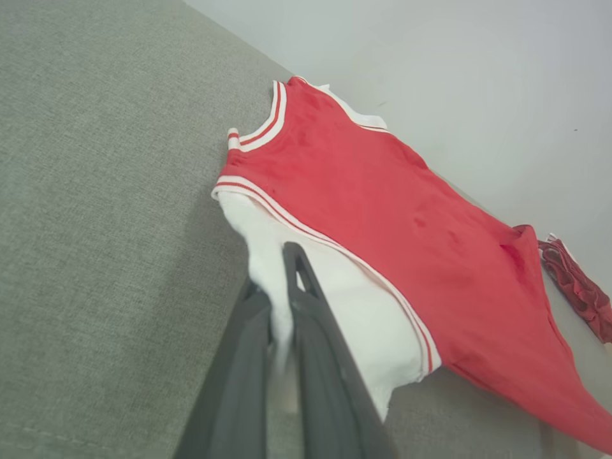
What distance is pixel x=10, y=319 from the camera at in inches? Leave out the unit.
4.3
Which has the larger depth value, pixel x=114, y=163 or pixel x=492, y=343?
pixel x=492, y=343
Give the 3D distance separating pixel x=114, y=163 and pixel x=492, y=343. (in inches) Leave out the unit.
13.0
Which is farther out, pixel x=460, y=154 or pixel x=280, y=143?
pixel x=460, y=154
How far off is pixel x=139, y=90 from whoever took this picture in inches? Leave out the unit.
8.6
